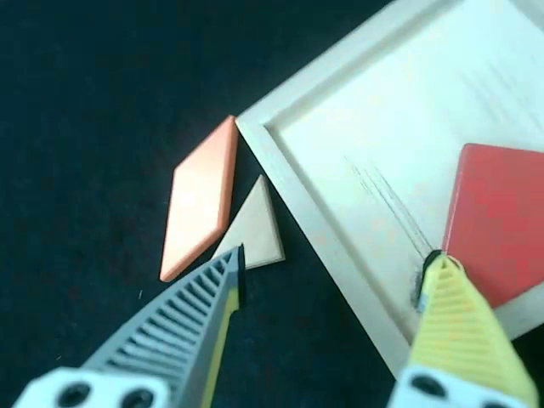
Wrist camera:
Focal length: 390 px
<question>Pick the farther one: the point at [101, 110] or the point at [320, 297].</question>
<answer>point at [101, 110]</answer>
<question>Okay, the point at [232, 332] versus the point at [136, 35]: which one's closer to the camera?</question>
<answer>point at [232, 332]</answer>
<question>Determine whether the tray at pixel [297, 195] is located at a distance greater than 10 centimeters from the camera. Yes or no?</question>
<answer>Yes.</answer>
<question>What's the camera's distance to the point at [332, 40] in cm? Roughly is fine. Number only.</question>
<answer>16</answer>
